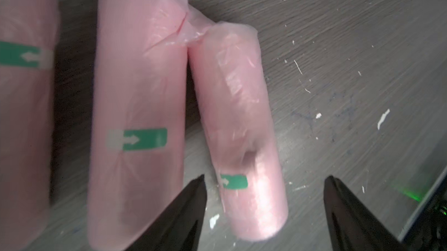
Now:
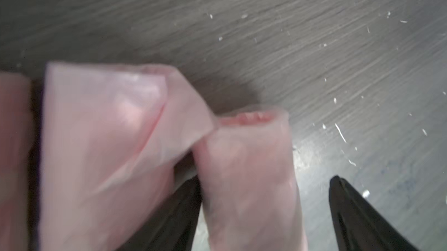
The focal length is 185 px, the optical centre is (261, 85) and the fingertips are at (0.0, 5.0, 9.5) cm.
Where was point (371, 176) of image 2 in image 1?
[321, 102]
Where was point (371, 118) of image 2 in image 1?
[320, 58]
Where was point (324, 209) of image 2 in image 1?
[288, 122]
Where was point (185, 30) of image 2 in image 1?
out of view
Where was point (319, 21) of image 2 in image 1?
out of view
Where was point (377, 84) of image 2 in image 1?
[323, 34]
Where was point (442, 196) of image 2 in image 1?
[374, 122]
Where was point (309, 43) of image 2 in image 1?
out of view
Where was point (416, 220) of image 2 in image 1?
[356, 138]
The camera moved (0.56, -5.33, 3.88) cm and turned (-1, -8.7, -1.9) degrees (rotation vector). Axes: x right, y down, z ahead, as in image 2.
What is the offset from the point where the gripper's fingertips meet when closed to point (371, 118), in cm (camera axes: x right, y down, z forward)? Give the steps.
In image 1: (320, 58)
Lens distortion: small, but non-square pixels can throw off triangulation
Depth by eye: about 15.1 cm
Right of the camera: about 9.0 cm
Down from the camera: about 2.5 cm
From the fingertips = (right, down, depth) - fingertips = (9.0, 2.5, 15.1) - (0.0, 5.0, 9.5) = (9.0, -2.5, 5.6) cm
Would closing now pinch that exact spot? no
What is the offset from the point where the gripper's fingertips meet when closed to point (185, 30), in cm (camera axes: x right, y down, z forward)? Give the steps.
In image 1: out of view, so can't triangulate
Depth by eye: about 10.9 cm
Right of the camera = (x - centre x) * depth / focal length = (185 - 261) * 10.9 / 185 = -4.5 cm
Down from the camera = (y - centre y) * depth / focal length = (30 - 85) * 10.9 / 185 = -3.2 cm
From the fingertips = (right, down, depth) - fingertips = (-4.5, -3.2, 10.9) - (0.0, 5.0, 9.5) = (-4.5, -8.2, 1.4) cm
Would closing now pinch that exact spot? no
